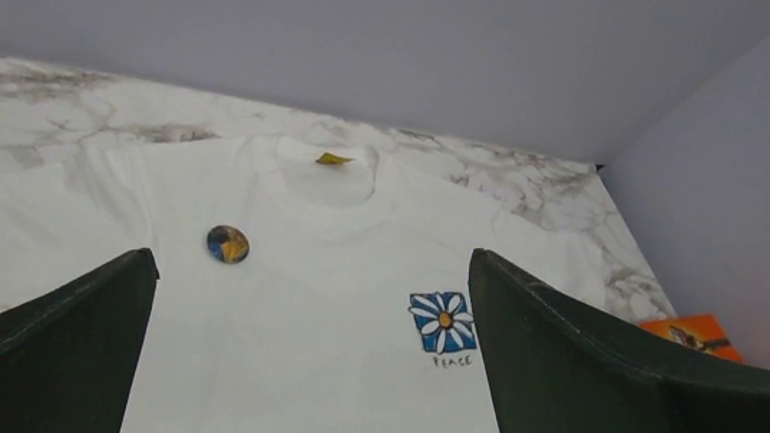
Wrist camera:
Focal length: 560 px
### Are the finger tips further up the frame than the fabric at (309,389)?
yes

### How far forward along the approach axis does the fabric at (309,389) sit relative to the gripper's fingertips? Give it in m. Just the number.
0.109

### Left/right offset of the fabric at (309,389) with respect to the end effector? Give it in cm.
left by 1.6

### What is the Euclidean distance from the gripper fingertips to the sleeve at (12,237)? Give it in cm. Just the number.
42.1

